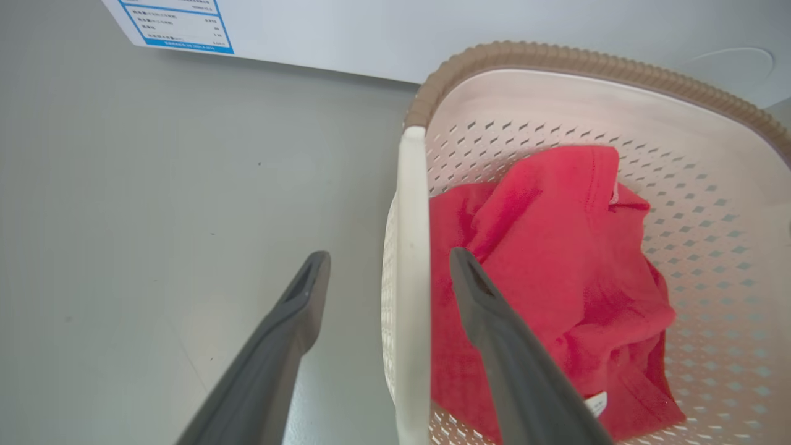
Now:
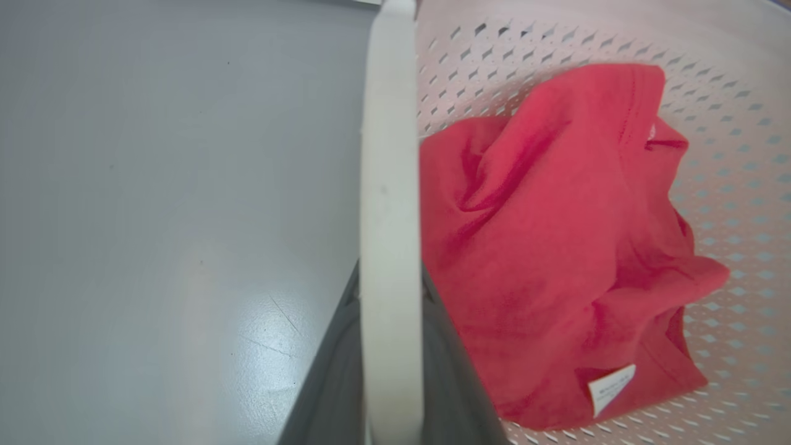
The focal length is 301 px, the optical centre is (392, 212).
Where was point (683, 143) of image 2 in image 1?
[645, 205]
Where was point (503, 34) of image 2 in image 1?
[489, 128]
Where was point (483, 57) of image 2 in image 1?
[475, 142]
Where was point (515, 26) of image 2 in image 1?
[497, 123]
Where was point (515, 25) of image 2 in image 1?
[498, 122]
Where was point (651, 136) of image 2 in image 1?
[615, 200]
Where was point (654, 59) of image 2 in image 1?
[610, 141]
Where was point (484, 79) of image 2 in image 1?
[477, 156]
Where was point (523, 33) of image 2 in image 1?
[504, 127]
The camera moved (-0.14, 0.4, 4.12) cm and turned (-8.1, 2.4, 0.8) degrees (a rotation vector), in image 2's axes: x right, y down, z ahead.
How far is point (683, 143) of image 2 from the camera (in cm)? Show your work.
Match in image 1: (645, 205)
Lens distortion: too large to triangulate
Depth by eye ≈ 16.7 cm
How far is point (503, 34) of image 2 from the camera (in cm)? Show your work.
Match in image 1: (489, 128)
Lens distortion: small
With the camera's turn undone = (489, 128) rotated by (8.1, -2.4, -0.8) degrees = (478, 80)
Disparity in y = 80 - 34 = 46 px
Pixels from centre = 80 - 212 = -132 px
Depth = (focal length * move down - pixels from centre * move ahead) / disparity = (301 * 0.4 - (-132) * 4.12) / 46 = (120.4 - (-543.84)) / 46 = 664.24 / 46 = 14.4 cm
